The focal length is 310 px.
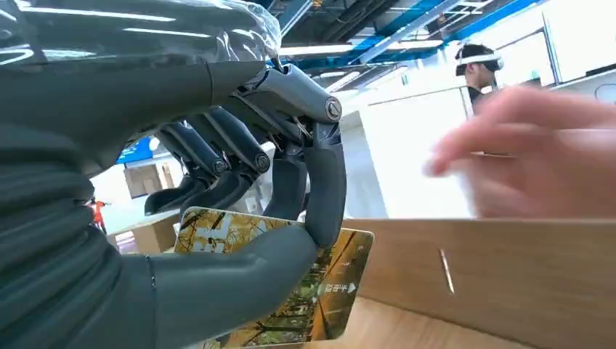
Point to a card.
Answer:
(330,287)

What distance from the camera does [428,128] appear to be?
41.2 cm

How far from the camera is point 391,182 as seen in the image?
0.38 m

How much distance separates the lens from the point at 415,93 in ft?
1.33
